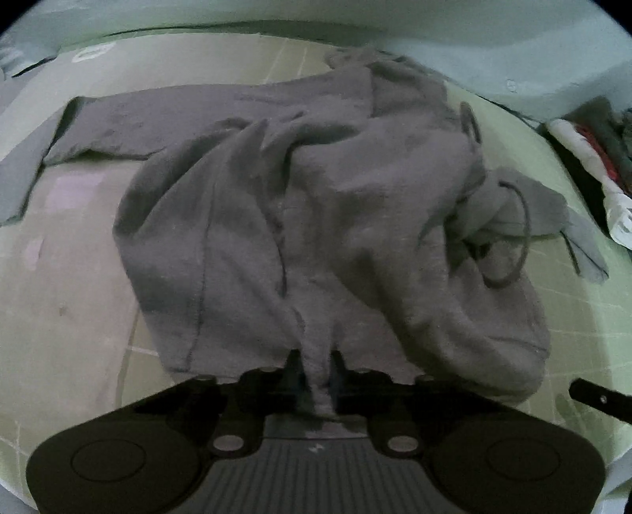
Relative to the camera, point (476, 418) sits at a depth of 6.1 centimetres.
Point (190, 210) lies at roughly 14.5 centimetres from the camera.
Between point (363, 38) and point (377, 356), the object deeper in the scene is point (363, 38).
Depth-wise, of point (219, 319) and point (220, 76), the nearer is point (219, 319).
